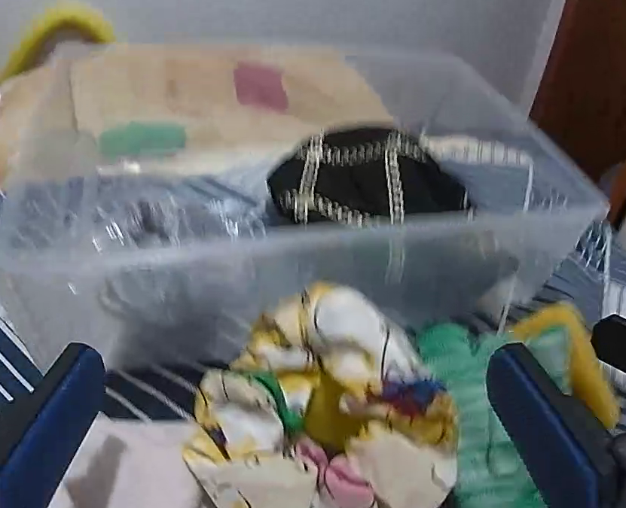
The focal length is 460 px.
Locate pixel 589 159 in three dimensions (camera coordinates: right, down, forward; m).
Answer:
(1.269, -0.405, 1.818)

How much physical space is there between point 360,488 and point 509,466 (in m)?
0.072

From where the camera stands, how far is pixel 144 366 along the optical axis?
0.570ft

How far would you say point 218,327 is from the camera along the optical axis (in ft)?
0.539

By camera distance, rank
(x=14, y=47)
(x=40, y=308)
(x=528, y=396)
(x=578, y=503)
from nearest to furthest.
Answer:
(x=578, y=503) < (x=528, y=396) < (x=40, y=308) < (x=14, y=47)

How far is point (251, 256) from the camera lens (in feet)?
0.446

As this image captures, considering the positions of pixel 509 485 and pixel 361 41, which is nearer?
pixel 509 485

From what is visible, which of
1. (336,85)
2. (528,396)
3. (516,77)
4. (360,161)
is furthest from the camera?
(516,77)

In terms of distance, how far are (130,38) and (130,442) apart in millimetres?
1483

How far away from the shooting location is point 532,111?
6.956ft

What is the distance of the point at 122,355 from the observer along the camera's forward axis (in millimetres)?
163

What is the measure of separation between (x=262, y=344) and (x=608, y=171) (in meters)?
2.061

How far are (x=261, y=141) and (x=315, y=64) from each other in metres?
0.059

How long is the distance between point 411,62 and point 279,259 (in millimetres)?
199

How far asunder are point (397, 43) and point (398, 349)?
5.969 feet

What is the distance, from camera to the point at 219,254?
5.19 inches

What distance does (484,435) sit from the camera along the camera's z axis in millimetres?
154

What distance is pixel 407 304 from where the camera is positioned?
194 millimetres

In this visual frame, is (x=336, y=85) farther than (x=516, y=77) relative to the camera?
No

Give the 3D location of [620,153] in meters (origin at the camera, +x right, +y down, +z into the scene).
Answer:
(1.328, -0.404, 1.642)

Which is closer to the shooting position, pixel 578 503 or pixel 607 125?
pixel 578 503

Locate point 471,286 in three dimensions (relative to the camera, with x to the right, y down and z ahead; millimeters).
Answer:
(71, 15, 200)

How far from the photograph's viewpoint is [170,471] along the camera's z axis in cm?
12.3
